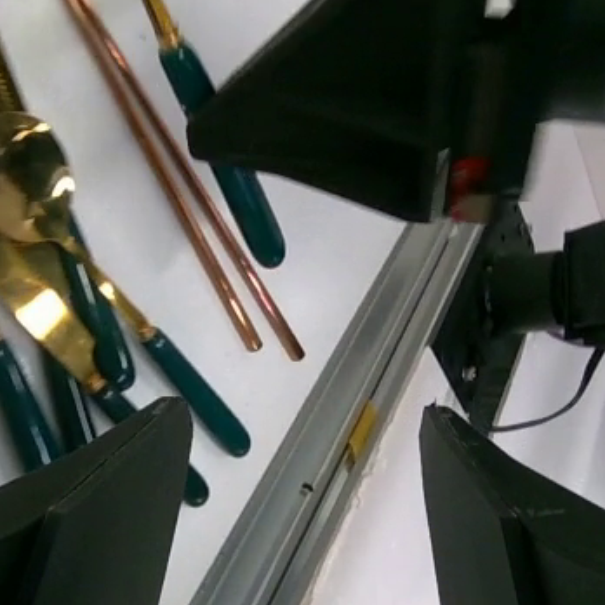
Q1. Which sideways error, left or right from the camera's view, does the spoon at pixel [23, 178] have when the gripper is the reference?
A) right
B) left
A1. B

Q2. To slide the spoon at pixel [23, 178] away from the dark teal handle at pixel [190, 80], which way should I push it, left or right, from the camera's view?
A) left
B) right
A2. A

